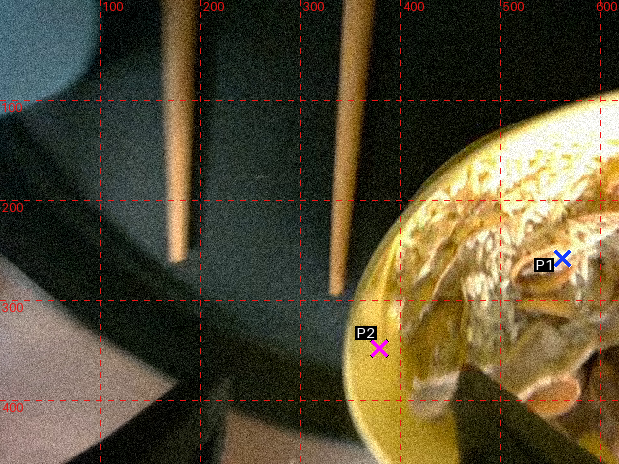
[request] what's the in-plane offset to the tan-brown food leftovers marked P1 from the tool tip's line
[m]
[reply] 0.060 meters right; 0.018 meters up
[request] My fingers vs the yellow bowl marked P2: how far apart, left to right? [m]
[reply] 0.011 meters right
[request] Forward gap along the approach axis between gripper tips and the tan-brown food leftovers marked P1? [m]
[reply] approximately 0.027 meters
